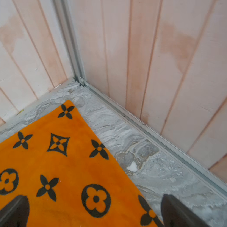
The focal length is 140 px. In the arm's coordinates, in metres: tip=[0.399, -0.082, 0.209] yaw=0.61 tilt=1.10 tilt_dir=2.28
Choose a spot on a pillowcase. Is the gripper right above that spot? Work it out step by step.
Pillowcase: pixel (54, 171)
Going straight down, the gripper lands at: (120, 222)
Gap right in the picture ~ -0.136 m
Gap up in the picture ~ 0.086 m
Picture right, in the arm's axes = (cos(yaw), sin(yaw)) = (cos(0.61), sin(0.61)) = (0.820, 0.573)
Picture up, in the arm's axes = (-sin(yaw), cos(yaw)) = (-0.573, 0.820)
Move = gap right * picture right + gap up * picture up = -0.136 * (0.820, 0.573) + 0.086 * (-0.573, 0.820) = (-0.161, -0.007) m
Target = tip + move = (0.399, -0.082) + (-0.161, -0.007) = (0.238, -0.089) m
Distance to move = sqrt((-0.161)**2 + (-0.007)**2) = 0.161 m
Lined up (within 0.02 m)? 0.161 >= 0.02, so no
